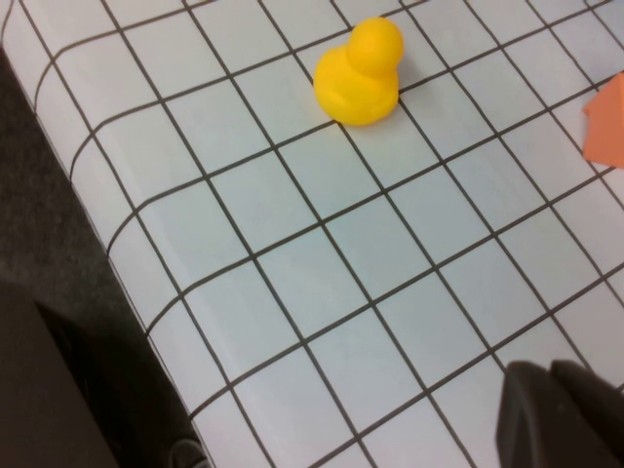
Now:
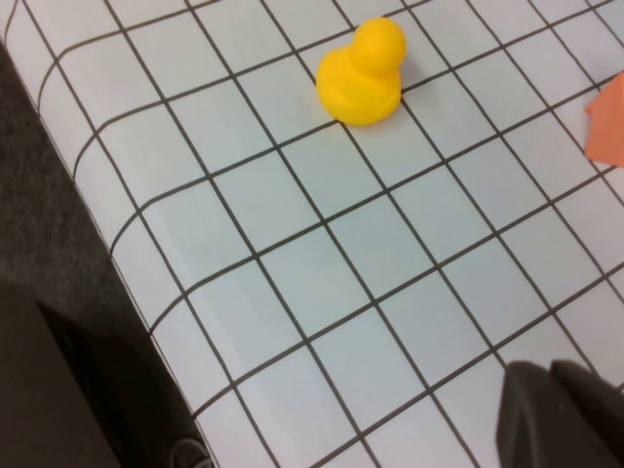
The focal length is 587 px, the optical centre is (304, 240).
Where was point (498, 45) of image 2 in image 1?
[496, 45]
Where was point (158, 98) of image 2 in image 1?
[155, 98]
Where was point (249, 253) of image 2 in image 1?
[246, 254]
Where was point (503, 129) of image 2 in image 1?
[501, 129]
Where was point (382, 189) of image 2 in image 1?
[380, 190]
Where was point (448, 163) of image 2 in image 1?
[446, 164]
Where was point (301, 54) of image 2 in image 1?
[299, 54]
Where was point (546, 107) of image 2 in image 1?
[544, 108]
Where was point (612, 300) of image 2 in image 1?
[611, 302]
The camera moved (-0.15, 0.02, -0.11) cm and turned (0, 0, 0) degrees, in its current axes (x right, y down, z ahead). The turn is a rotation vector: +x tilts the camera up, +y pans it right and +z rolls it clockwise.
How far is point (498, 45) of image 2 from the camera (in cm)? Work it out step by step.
In image 1: (496, 45)
Lens distortion: small
Corrected for the turn = (496, 45) rotated by (0, 0, 0) degrees = (496, 45)
Disparity in x = 496 - 498 = -2 px, too small to triangulate
Estimated depth ≈ 35.4 cm
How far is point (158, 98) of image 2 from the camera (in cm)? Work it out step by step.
In image 1: (155, 98)
Lens distortion: small
Corrected for the turn = (155, 98) rotated by (0, 0, 0) degrees = (155, 98)
Disparity in x = 155 - 158 = -3 px, too small to triangulate
Estimated depth ≈ 31.4 cm
